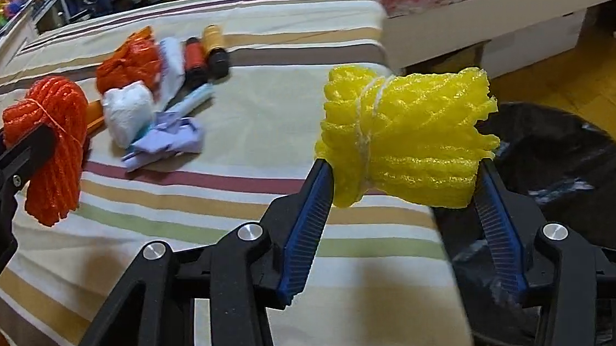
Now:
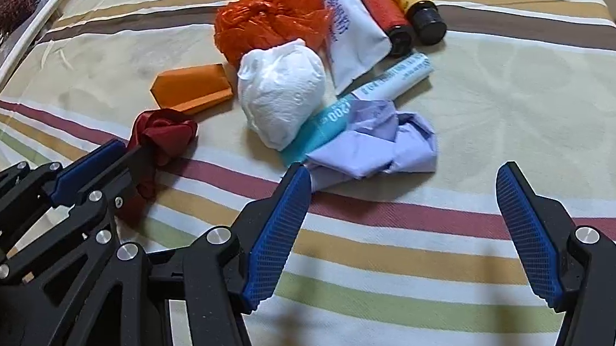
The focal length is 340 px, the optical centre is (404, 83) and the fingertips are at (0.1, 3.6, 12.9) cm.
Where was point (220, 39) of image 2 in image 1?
[98, 85]
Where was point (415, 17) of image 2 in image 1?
[210, 59]
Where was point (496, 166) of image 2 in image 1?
[239, 148]
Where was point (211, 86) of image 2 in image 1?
[95, 114]
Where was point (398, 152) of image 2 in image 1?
[175, 140]
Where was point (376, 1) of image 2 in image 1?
[191, 51]
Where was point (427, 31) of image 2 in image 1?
[216, 68]
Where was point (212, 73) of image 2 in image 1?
[95, 106]
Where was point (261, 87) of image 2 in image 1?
[113, 109]
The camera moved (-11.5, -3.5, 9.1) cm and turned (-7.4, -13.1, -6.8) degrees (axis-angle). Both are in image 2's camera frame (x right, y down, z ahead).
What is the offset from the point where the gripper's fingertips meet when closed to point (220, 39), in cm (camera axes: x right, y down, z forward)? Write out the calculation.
In image 1: (98, 85)
Lens distortion: too large to triangulate
Depth by eye ≈ 18.6 cm
Right of the camera ≈ -11.4 cm
Down from the camera ≈ -2.7 cm
From the fingertips = (right, down, depth) - fingertips = (-11.4, -2.7, 18.6) - (0.1, 3.6, 12.9) = (-11.5, -6.3, 5.7) cm
Between the fingers? no
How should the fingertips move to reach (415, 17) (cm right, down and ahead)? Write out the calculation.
In image 1: (210, 59)
Lens distortion: too large to triangulate
Depth by eye ≈ 21.5 cm
Right of the camera = (x - centre x) × depth / focal length = (415 - 404) × 21.5 / 340 = 0.7 cm
Down from the camera = (y - centre y) × depth / focal length = (17 - 83) × 21.5 / 340 = -4.2 cm
From the fingertips = (right, down, depth) - fingertips = (0.7, -4.2, 21.5) - (0.1, 3.6, 12.9) = (0.6, -7.8, 8.6) cm
Between the fingers? no
